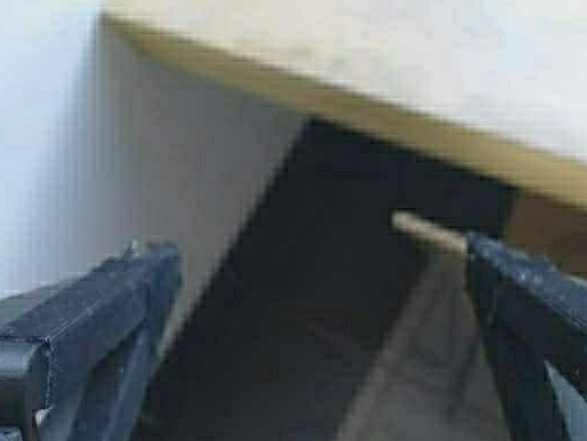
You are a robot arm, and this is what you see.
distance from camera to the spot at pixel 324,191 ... 148.1 cm
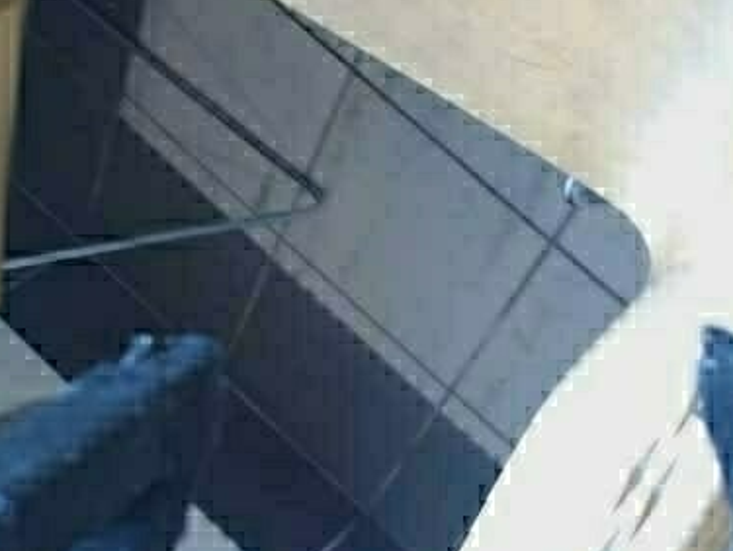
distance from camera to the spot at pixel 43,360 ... 167.1 cm
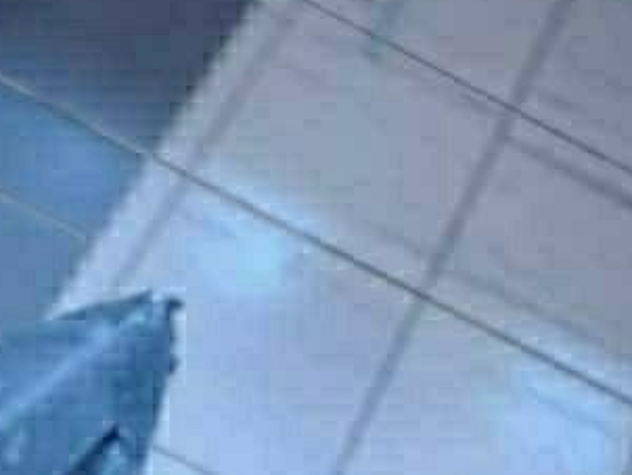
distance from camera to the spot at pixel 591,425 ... 146.6 cm
